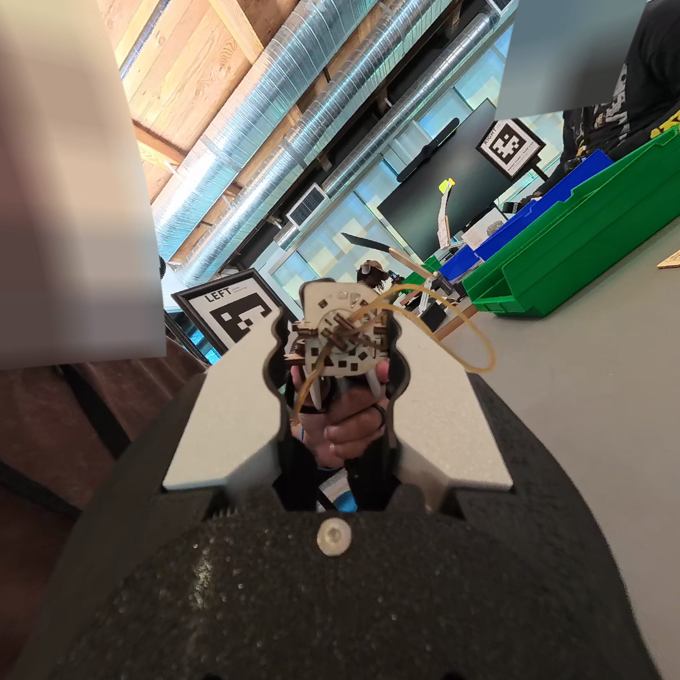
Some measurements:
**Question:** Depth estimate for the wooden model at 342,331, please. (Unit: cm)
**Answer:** roughly 14.6 cm

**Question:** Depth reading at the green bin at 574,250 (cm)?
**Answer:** roughly 41.6 cm

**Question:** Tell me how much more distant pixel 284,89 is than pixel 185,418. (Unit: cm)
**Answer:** roughly 245.3 cm

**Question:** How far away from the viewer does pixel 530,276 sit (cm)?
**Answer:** roughly 42.6 cm

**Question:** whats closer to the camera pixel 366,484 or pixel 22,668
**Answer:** pixel 22,668

